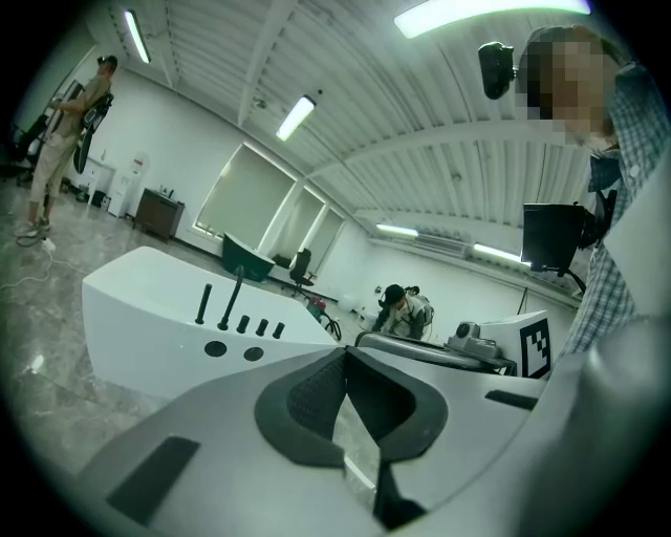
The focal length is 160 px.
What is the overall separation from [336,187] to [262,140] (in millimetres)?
1999

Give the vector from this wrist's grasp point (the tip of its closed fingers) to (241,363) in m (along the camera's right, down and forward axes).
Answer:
(-0.518, 0.446, 0.572)

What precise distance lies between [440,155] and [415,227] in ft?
7.088

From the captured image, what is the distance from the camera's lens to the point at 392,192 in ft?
9.318

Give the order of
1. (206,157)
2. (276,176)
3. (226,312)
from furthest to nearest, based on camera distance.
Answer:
(276,176)
(206,157)
(226,312)

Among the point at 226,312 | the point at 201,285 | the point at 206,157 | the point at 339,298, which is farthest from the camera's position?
the point at 339,298

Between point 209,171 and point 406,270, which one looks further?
point 406,270

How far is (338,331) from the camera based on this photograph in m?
2.712

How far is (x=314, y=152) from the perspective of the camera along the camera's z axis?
2726 mm

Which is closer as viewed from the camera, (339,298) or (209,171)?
(209,171)

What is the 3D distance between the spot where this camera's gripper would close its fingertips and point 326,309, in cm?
408.1

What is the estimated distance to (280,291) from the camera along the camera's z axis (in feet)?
11.395

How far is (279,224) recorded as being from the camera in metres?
3.691

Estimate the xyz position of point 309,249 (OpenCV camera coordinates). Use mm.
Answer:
(-834, -520, 4396)

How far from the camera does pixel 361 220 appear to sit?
466.1 cm

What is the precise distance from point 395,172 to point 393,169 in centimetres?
7.1

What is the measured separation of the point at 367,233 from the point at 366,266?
112.6 cm

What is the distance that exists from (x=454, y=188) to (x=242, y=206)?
3986mm

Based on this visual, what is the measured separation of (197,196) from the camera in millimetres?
2433

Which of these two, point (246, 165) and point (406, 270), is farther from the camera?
point (406, 270)

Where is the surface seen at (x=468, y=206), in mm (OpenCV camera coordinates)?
(1962, -944, 1966)

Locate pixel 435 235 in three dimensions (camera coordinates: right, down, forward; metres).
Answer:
(2.239, -0.754, 3.371)

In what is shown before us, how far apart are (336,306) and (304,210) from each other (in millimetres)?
2900

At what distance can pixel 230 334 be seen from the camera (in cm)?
62.5

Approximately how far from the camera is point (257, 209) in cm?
331.9

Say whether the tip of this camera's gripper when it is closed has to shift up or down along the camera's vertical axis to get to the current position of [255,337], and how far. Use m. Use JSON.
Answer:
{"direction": "down", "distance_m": 0.298}

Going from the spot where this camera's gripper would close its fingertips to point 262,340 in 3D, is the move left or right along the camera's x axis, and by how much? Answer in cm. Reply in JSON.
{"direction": "left", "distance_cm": 40.4}
